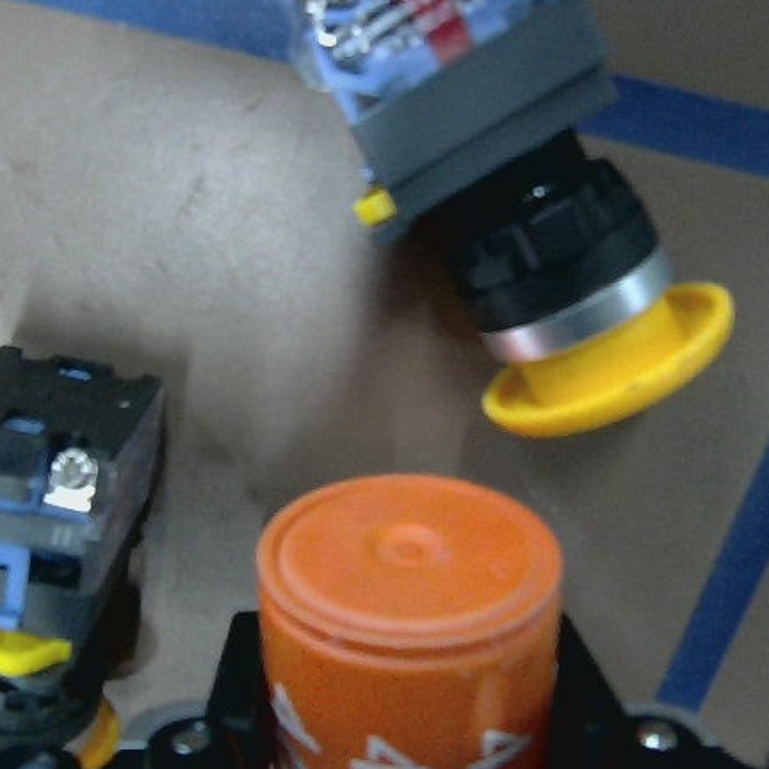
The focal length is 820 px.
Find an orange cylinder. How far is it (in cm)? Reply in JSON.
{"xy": [413, 586], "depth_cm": 12.0}
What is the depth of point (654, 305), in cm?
11.4
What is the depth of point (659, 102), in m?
0.13
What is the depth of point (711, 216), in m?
0.14
